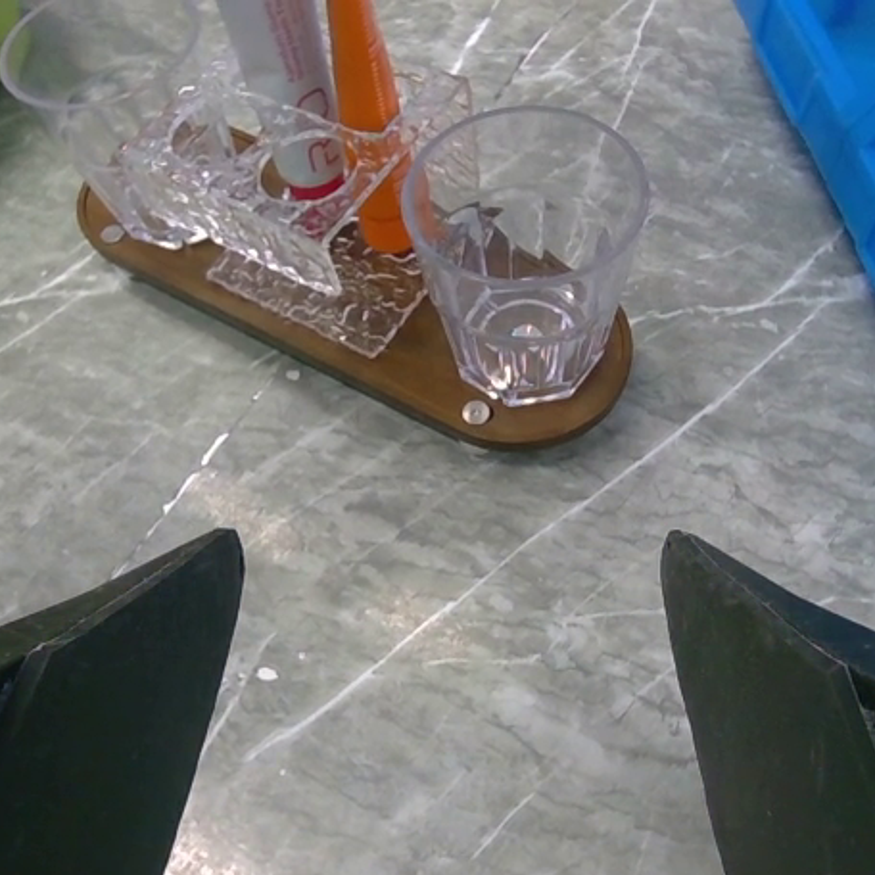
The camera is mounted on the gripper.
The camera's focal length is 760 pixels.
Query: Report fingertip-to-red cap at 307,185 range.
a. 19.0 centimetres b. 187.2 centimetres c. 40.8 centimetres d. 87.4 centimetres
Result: a
